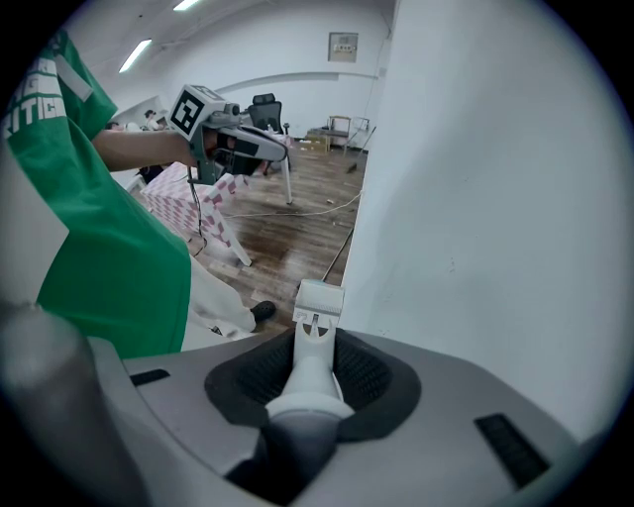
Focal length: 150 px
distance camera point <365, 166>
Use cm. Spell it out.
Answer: two hundred twenty-four centimetres
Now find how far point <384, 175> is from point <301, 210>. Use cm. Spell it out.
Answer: one hundred twenty-two centimetres
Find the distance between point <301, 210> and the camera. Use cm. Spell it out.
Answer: one hundred sixty-one centimetres
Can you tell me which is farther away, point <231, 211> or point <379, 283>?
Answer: point <231, 211>
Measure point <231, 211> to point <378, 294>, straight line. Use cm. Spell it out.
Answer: one hundred eighty-four centimetres
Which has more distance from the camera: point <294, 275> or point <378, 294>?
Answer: point <294, 275>
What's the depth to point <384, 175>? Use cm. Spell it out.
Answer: forty-eight centimetres
